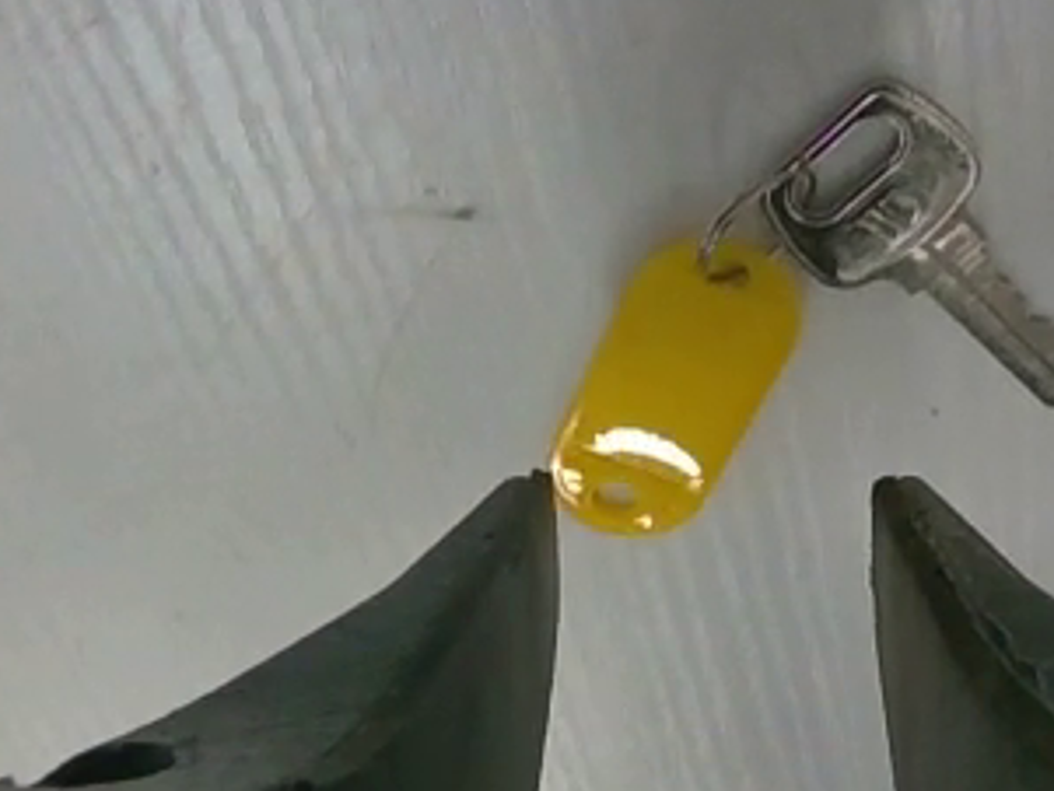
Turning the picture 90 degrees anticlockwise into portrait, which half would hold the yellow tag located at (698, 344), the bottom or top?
Top.
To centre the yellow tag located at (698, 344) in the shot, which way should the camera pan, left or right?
Right.
